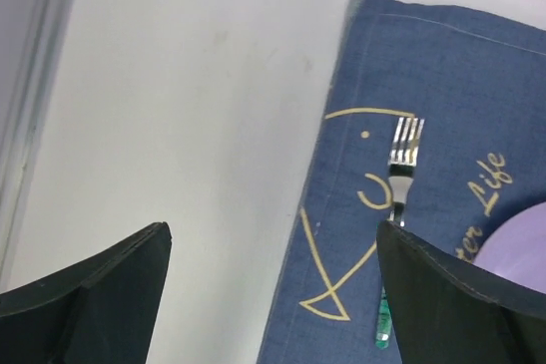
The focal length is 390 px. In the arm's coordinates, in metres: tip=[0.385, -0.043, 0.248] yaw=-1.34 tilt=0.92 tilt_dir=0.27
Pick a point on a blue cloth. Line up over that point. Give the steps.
Blue cloth: at (494, 82)
Going straight down, the gripper lands at: (288, 214)
Offset right in the picture: about 0.192 m
Offset up in the picture: about 0.121 m
Picture right, in the arm's axes = (cos(yaw), sin(yaw)) = (cos(-1.34), sin(-1.34)) = (0.229, -0.973)
Picture up, in the arm's axes = (-sin(yaw), cos(yaw)) = (0.973, 0.229)
Move = offset right * picture right + offset up * picture up = 0.192 * (0.229, -0.973) + 0.121 * (0.973, 0.229) = (0.162, -0.159) m
New position = tip + move = (0.385, -0.043) + (0.162, -0.159) = (0.547, -0.202) m
Length of the move = sqrt(0.162^2 + (-0.159)^2) = 0.227 m
Lined up before the move (within 0.02 m)? 0.227 >= 0.02, so no
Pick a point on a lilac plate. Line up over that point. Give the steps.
Lilac plate: at (534, 250)
Going straight down, the gripper lands at: (288, 214)
Offset right in the picture: about 0.223 m
Offset up in the picture: about -0.033 m
Picture right, in the arm's axes = (cos(yaw), sin(yaw)) = (cos(-1.34), sin(-1.34)) = (0.229, -0.973)
Picture up, in the arm's axes = (-sin(yaw), cos(yaw)) = (0.973, 0.229)
Move = offset right * picture right + offset up * picture up = 0.223 * (0.229, -0.973) + (-0.033) * (0.973, 0.229) = (0.019, -0.225) m
New position = tip + move = (0.385, -0.043) + (0.019, -0.225) = (0.404, -0.268) m
Length of the move = sqrt(0.019^2 + (-0.225)^2) = 0.226 m
Lined up before the move (within 0.02 m)? 0.226 >= 0.02, so no
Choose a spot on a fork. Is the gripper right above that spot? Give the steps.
Fork: at (402, 157)
Going straight down, the gripper lands at: (288, 214)
Offset right in the picture: about 0.108 m
Offset up in the picture: about 0.053 m
Picture right, in the arm's axes = (cos(yaw), sin(yaw)) = (cos(-1.34), sin(-1.34)) = (0.229, -0.973)
Picture up, in the arm's axes = (-sin(yaw), cos(yaw)) = (0.973, 0.229)
Move = offset right * picture right + offset up * picture up = 0.108 * (0.229, -0.973) + 0.053 * (0.973, 0.229) = (0.076, -0.093) m
New position = tip + move = (0.385, -0.043) + (0.076, -0.093) = (0.461, -0.136) m
Length of the move = sqrt(0.076^2 + (-0.093)^2) = 0.120 m
Lined up (within 0.02 m)? 0.120 >= 0.02, so no
